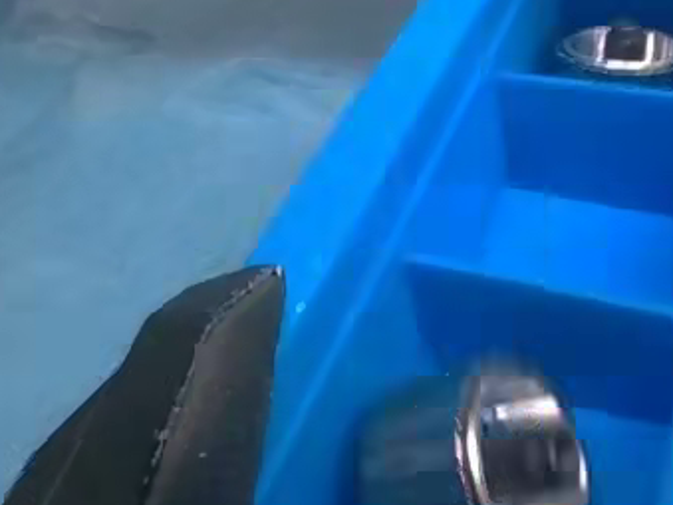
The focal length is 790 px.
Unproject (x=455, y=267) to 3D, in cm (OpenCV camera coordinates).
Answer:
(2.1, 0.3, 13.3)

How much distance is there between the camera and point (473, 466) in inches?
4.41

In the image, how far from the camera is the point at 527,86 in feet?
0.542

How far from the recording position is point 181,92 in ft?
0.811

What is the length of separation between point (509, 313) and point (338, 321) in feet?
0.106

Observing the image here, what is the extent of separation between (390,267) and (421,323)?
1.8 cm

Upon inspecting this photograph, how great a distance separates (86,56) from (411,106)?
0.570 feet

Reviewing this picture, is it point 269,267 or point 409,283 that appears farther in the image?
point 409,283

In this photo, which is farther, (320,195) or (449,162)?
(449,162)

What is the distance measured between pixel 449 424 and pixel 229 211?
0.105m

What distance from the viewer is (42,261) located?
0.203m

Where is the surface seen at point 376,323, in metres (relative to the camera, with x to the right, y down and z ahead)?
(0.007, 0.012, 0.129)

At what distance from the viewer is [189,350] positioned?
0.076 m

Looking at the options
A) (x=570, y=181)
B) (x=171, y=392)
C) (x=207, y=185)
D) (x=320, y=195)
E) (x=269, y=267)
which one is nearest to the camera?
(x=171, y=392)

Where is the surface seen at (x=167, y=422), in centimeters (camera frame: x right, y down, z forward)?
(-1.4, 1.4, 6.8)

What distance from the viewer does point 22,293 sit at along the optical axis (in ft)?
0.645

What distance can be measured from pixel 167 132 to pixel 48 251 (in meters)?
0.050

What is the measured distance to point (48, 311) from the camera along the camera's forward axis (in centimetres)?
19.0

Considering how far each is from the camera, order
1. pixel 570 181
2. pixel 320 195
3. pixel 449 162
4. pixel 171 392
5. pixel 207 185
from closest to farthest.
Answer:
pixel 171 392 → pixel 320 195 → pixel 449 162 → pixel 570 181 → pixel 207 185

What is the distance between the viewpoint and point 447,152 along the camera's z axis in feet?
0.483

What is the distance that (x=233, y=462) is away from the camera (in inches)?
3.14

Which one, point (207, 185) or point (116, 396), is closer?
point (116, 396)

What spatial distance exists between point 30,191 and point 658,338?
173 millimetres
